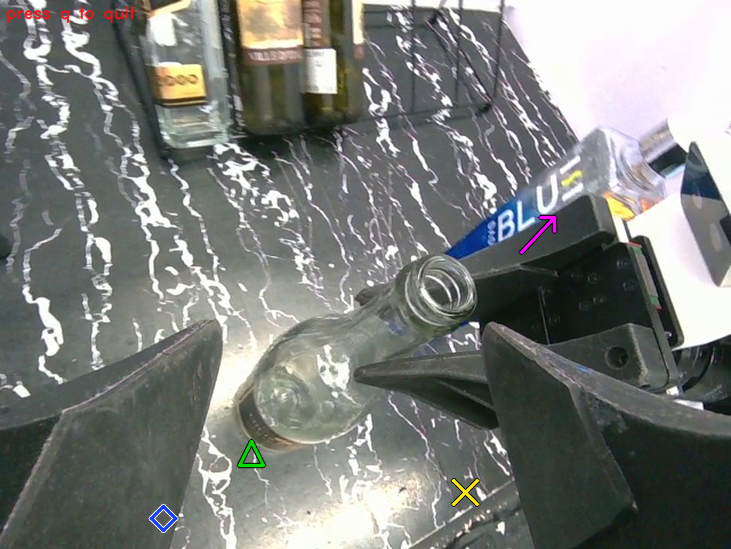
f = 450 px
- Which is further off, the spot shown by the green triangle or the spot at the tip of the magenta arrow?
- The spot shown by the green triangle
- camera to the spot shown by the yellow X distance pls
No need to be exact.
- 0.46 meters
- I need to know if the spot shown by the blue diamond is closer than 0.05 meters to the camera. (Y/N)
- N
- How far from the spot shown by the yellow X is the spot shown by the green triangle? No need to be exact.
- 0.22 meters
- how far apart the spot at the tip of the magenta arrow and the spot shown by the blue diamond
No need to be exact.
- 0.18 meters
